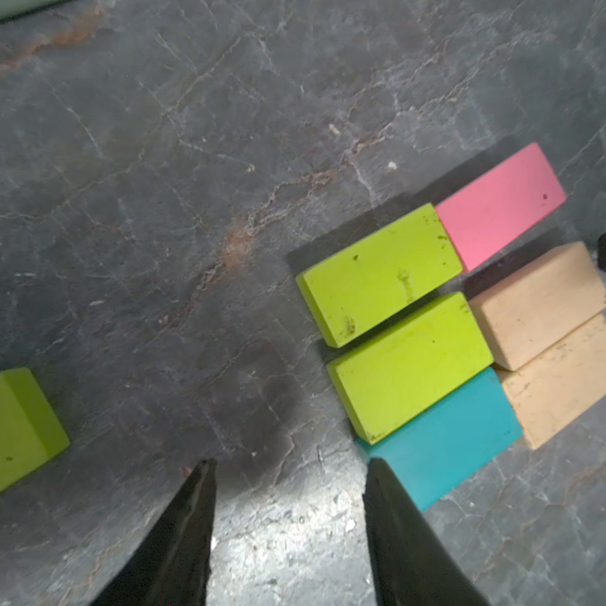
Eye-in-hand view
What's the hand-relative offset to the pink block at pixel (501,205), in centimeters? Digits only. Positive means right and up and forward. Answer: +9.0, +5.5, +8.1
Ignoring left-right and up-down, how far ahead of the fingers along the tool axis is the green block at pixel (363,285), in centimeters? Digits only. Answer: 5.3
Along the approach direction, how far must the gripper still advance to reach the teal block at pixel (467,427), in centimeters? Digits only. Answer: 3.3
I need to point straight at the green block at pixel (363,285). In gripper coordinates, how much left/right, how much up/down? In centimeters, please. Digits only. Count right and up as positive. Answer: +2.8, +3.3
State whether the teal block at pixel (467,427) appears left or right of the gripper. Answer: right
